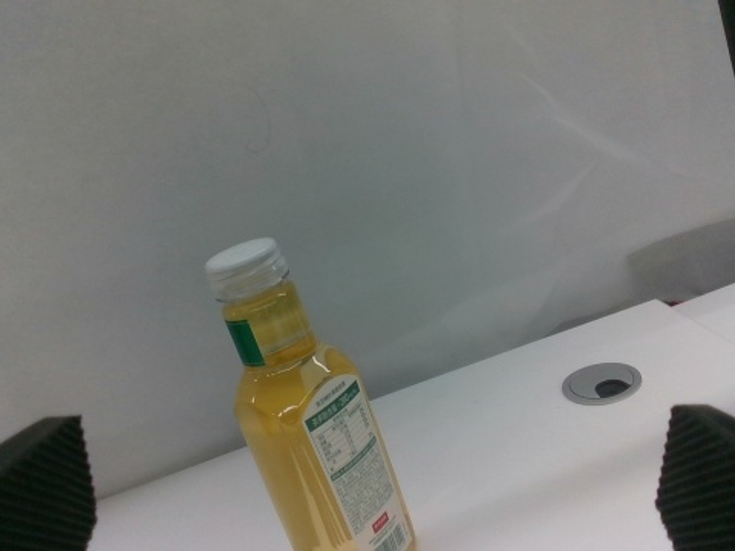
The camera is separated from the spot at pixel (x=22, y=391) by 22in.
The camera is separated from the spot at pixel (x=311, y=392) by 14in.
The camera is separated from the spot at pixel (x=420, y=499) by 18in.
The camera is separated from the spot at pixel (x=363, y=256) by 23in.
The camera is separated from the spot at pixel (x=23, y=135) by 20in.
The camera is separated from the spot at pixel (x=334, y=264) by 23in.
